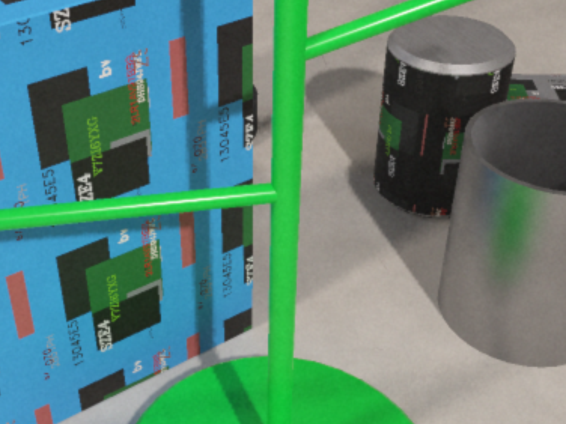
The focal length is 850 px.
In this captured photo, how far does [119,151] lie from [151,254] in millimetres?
64

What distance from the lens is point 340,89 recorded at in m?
0.689

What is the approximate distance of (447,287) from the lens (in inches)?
18.75

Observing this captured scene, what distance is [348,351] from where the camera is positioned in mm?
467

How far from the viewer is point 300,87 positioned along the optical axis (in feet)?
0.867

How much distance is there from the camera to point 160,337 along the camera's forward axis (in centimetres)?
43.3

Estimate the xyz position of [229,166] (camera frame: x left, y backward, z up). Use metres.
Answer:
(0.025, -0.399, 0.021)

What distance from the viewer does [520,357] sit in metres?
0.461

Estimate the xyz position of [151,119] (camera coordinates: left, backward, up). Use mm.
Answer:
(56, -356, 39)

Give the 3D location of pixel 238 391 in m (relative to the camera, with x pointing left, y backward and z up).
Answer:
(0.022, -0.423, -0.088)

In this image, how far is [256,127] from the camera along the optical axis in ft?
2.051

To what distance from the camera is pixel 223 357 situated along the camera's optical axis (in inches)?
18.09

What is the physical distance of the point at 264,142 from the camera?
62.6 cm
